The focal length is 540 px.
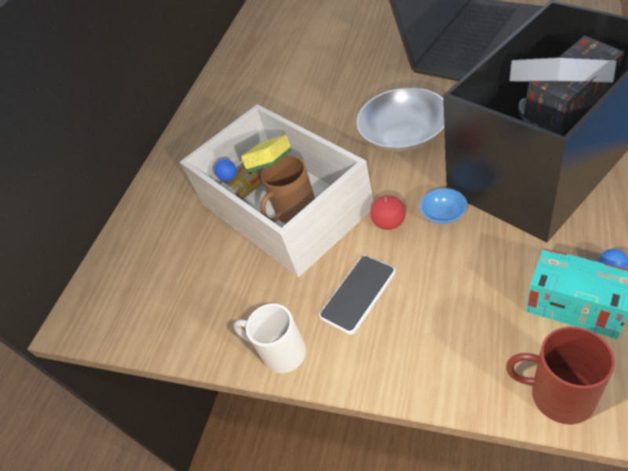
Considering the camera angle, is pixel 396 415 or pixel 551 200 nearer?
pixel 396 415

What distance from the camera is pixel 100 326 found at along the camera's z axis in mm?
968

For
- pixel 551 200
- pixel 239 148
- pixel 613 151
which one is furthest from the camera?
pixel 239 148

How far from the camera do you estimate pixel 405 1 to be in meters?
1.17

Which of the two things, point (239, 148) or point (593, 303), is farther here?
point (239, 148)

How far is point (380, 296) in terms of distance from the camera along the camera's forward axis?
0.88 metres

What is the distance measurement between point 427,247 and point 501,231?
0.13 m

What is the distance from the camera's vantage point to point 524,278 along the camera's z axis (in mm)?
849

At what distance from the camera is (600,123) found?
0.79 metres

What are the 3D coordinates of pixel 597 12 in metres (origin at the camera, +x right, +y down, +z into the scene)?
(0.463, -0.363, 0.878)

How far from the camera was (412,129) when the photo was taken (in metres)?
1.12

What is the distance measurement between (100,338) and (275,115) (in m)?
0.52

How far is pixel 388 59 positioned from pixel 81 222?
79.2 cm

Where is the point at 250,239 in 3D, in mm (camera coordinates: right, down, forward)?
(-119, 8, 1017)

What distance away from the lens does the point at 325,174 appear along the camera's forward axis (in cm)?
105.1

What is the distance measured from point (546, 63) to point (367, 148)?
15.53 inches

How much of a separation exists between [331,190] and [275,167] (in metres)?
0.16

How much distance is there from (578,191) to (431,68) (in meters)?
0.49

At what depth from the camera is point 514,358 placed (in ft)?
2.23

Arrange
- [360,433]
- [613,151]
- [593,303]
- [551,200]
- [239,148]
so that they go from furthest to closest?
[360,433], [239,148], [613,151], [551,200], [593,303]

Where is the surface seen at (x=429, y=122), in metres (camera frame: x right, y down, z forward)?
(0.239, -0.233, 1.113)

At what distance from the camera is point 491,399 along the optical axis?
741 millimetres

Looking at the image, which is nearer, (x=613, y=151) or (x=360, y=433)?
(x=613, y=151)
